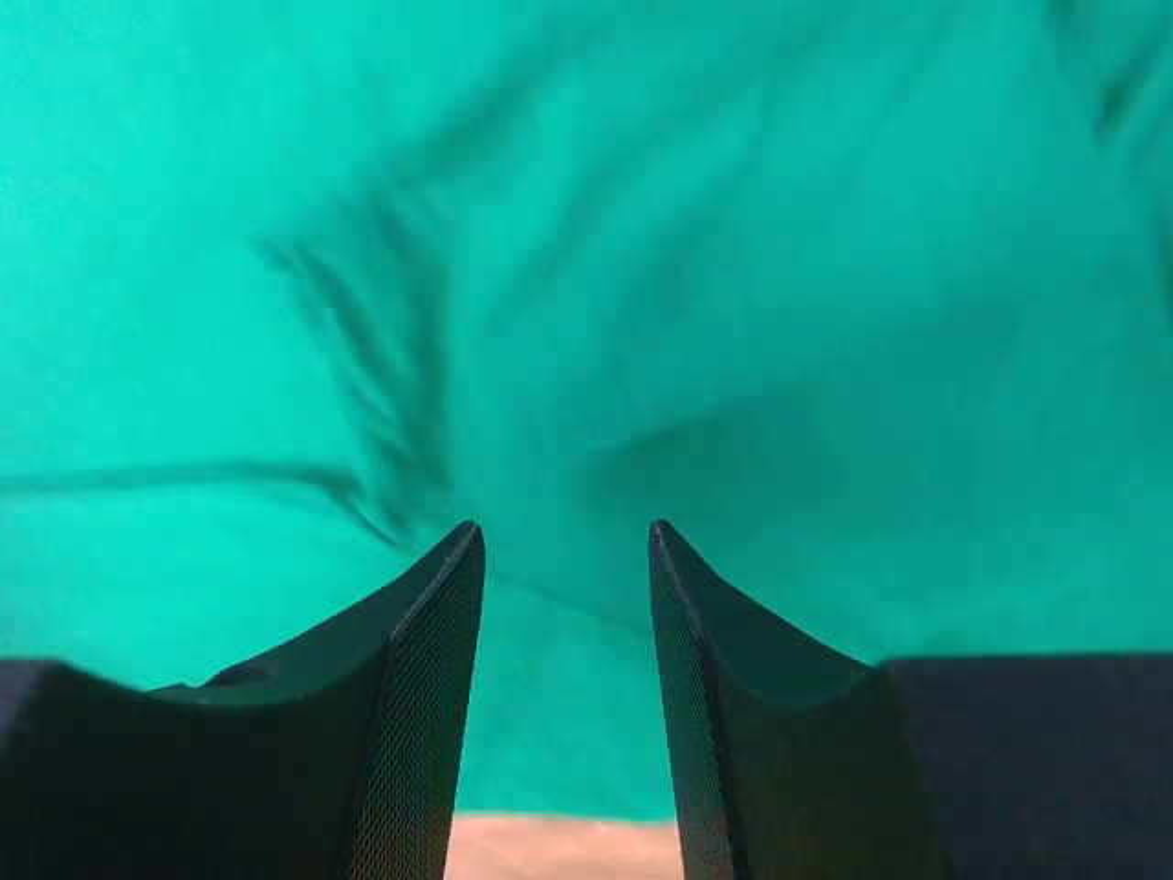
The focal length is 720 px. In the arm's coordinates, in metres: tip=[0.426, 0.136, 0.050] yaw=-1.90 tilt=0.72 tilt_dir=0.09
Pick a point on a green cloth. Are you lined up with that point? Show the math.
Green cloth: at (800, 279)
Spot straight below the gripper: (610, 494)
Error right in the image ≈ 0.043 m
Error up in the image ≈ 0.052 m
Image right, in the arm's axes = (cos(yaw), sin(yaw)) = (cos(-1.90), sin(-1.90)) = (-0.323, -0.946)
Image up, in the arm's axes = (-sin(yaw), cos(yaw)) = (0.946, -0.323)
Move = error right * image right + error up * image up = 0.043 * (-0.323, -0.946) + 0.052 * (0.946, -0.323) = (0.035, -0.057) m
Target = tip + move = (0.426, 0.136) + (0.035, -0.057) = (0.461, 0.079) m
Length of the move = sqrt(0.035^2 + (-0.057)^2) = 0.067 m
Lined up (within 0.02 m)? 0.067 >= 0.02, so no
